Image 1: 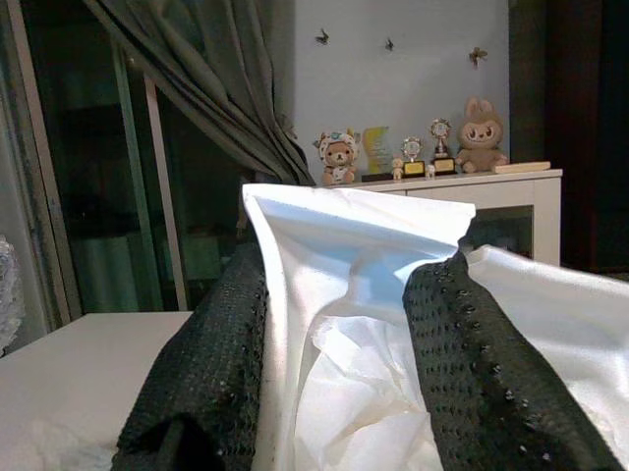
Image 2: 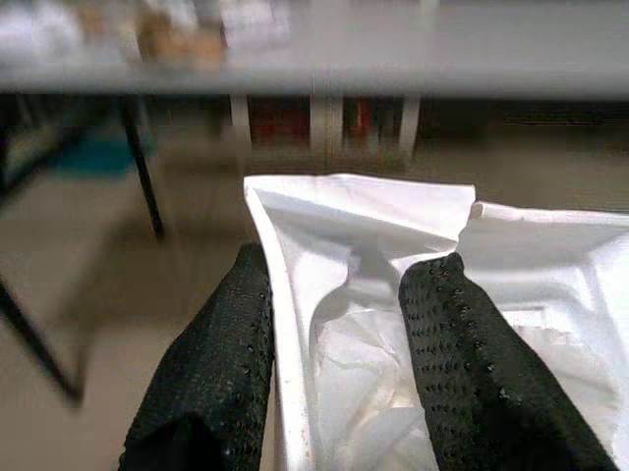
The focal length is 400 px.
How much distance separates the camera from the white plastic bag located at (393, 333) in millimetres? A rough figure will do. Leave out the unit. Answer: 96
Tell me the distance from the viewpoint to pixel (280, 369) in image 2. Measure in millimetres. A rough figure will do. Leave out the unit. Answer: 68
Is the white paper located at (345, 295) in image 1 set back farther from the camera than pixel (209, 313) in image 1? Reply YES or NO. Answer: YES
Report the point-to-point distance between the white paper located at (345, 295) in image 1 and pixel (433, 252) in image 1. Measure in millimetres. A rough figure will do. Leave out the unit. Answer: 25
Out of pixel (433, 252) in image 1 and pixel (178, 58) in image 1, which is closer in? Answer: pixel (433, 252) in image 1
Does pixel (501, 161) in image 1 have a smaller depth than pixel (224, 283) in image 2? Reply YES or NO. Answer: NO
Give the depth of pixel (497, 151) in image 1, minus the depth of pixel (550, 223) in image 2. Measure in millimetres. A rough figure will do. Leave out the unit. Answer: 1027
